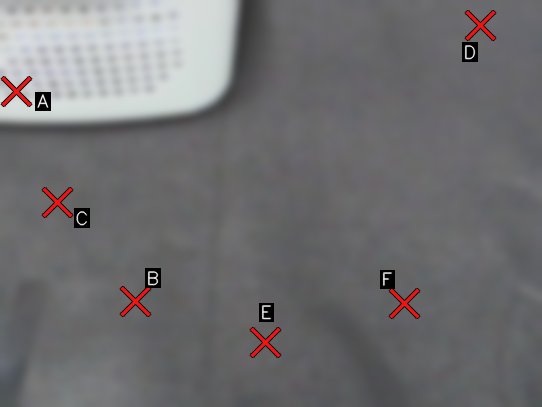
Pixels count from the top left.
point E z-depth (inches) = 14.6
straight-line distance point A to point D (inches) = 13.5
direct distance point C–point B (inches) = 3.6
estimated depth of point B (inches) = 15.2
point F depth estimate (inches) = 15.1
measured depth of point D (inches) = 20.3
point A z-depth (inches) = 16.8
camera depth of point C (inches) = 16.7
